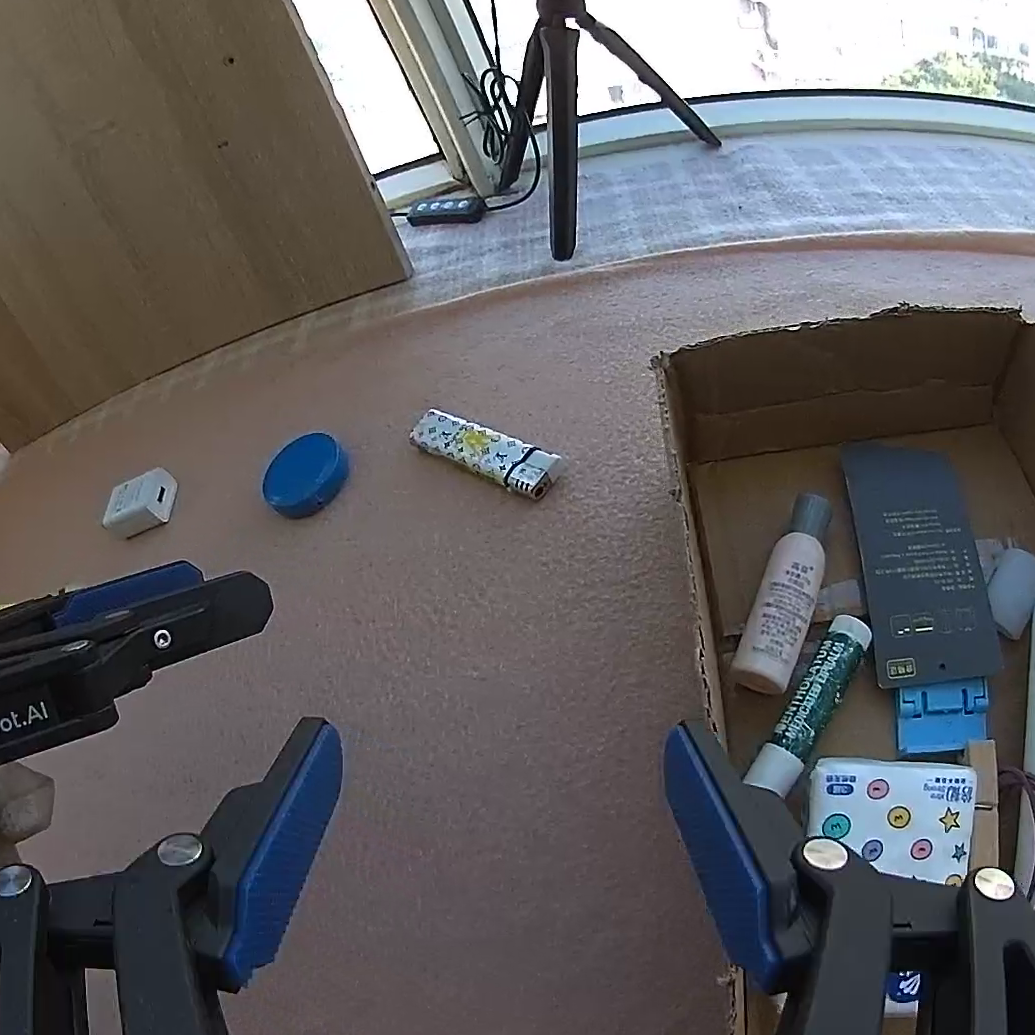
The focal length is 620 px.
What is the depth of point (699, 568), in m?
0.165
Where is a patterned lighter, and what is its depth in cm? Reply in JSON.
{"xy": [488, 453], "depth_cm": 28.1}
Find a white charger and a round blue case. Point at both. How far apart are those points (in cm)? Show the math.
White charger: pixel (140, 503), depth ≈ 34.7 cm
Round blue case: pixel (305, 473), depth ≈ 31.5 cm
Offset in the image plane ≈ 12.7 cm
Depth offset = 34.7 − 31.5 = 3.2 cm
Distance = √(offset in the image plane² + depth offset²) = √(12.7² + 3.2²) = 13.1 cm
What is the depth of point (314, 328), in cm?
41.5
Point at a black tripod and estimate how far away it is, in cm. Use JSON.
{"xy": [563, 96], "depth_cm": 29.5}
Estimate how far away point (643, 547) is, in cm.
24.4
